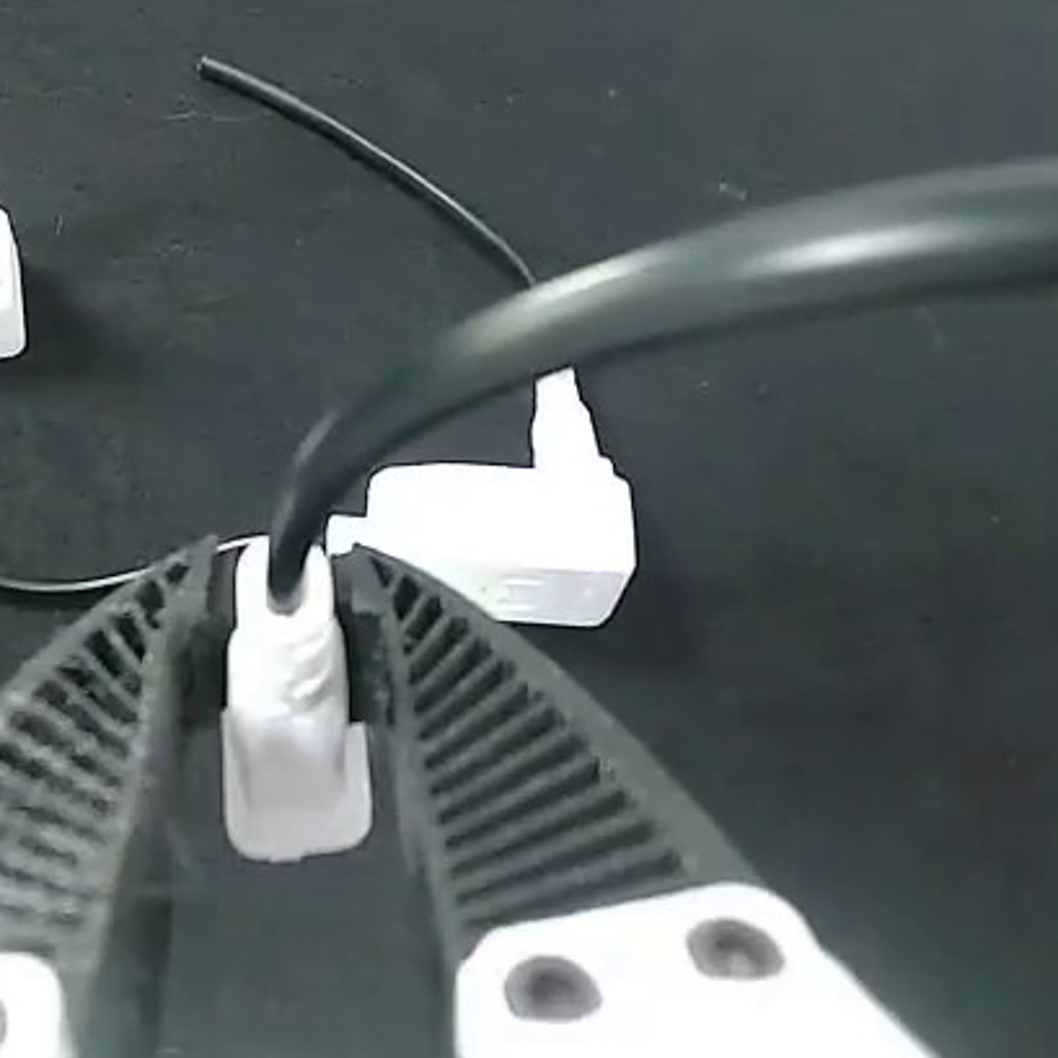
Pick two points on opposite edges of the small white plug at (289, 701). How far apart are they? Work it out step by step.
Physical size: about 1.2 cm
Opposite edges: (228, 701), (347, 701)
Size in pixels = 347 - 228 = 119 px
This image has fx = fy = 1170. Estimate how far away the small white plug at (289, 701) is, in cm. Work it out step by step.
Depth = focal length * physical size / size in pixels = 1170 * 1.2 / 119 = 11.8 cm
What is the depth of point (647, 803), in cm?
8.9
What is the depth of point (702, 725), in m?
0.222
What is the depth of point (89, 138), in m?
0.290
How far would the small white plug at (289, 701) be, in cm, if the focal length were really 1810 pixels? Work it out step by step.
Depth = focal length * physical size / size in pixels = 1810 * 1.2 / 119 = 18.3 cm
